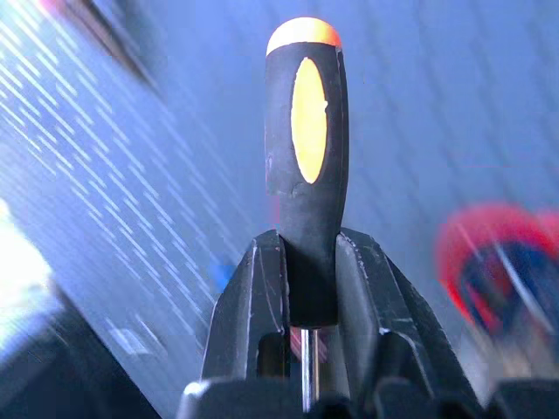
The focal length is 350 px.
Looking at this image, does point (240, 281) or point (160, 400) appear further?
point (160, 400)

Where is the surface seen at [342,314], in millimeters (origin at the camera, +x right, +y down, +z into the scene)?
(16, 26, 86)

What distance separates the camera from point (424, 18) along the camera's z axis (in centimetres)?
17.8

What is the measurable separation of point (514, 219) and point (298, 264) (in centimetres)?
17.9

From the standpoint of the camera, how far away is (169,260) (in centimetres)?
32.7

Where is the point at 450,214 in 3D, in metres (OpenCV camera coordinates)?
(0.109, 0.001, 0.219)

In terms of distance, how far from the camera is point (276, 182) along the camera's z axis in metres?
0.093

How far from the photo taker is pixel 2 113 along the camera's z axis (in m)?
0.320

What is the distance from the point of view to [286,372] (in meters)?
0.065

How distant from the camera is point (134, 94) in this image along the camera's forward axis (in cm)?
25.9

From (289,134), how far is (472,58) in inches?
5.74

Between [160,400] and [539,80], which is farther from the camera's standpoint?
[160,400]

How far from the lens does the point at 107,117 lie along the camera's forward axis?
27.8cm

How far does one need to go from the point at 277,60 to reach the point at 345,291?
63 millimetres

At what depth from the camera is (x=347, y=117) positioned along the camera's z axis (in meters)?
0.093

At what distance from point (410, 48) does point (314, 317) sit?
163mm

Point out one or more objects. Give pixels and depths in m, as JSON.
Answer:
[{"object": "orange-and-black screwdriver", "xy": [307, 148], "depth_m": 0.089}]

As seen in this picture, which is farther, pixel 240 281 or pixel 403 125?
pixel 403 125
